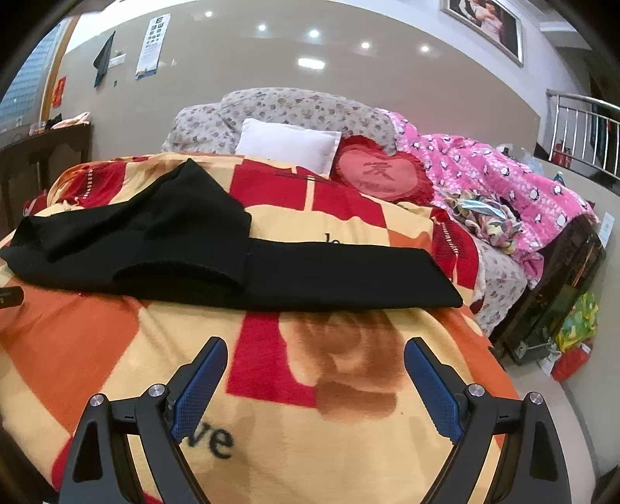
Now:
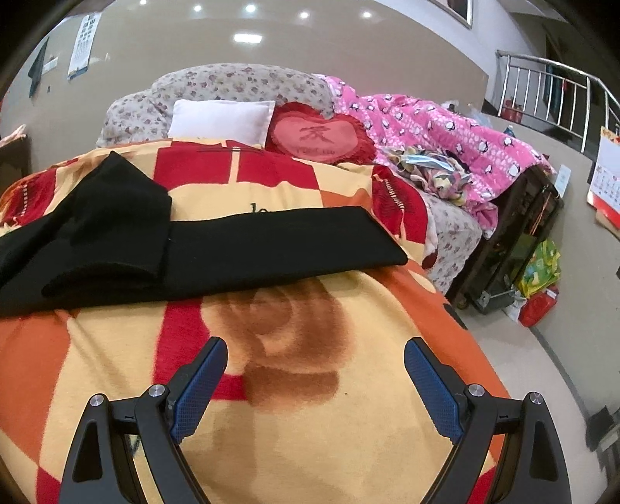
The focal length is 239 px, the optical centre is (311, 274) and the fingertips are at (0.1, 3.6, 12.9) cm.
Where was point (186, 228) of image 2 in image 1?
[264, 246]
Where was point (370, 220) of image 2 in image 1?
[432, 264]
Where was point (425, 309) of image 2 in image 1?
[473, 349]
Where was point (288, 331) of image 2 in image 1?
[356, 354]
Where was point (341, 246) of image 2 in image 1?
[407, 285]
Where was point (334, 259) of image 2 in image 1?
[401, 295]
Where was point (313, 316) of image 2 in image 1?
[379, 343]
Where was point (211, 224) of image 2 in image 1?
[288, 247]
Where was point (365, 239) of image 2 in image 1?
[428, 281]
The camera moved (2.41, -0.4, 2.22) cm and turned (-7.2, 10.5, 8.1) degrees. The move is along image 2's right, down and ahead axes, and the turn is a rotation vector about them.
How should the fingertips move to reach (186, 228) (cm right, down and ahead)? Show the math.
In image 1: (264, 246)
Lens distortion: too large to triangulate
Depth by eye ≈ 20.8 cm
Right of the camera ≈ -12.2 cm
Down from the camera ≈ -4.5 cm
Offset = (right, down, depth) − fingertips = (-12.2, -4.5, 20.8) − (0.1, 3.6, 12.9) = (-12.3, -8.1, 7.9) cm
Between the fingers? no
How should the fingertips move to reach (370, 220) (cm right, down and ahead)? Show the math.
In image 1: (432, 264)
Lens distortion: small
Corrected for the turn = (432, 264) rotated by (7.2, -10.5, -8.1) degrees = (378, 222)
Shift in x = 378 − 370 = 8 px, too small to triangulate
Depth by eye ≈ 24.7 cm
Right of the camera ≈ 6.3 cm
Down from the camera ≈ -5.8 cm
Offset = (right, down, depth) − fingertips = (6.3, -5.8, 24.7) − (0.1, 3.6, 12.9) = (6.2, -9.4, 11.8) cm
Between the fingers? no
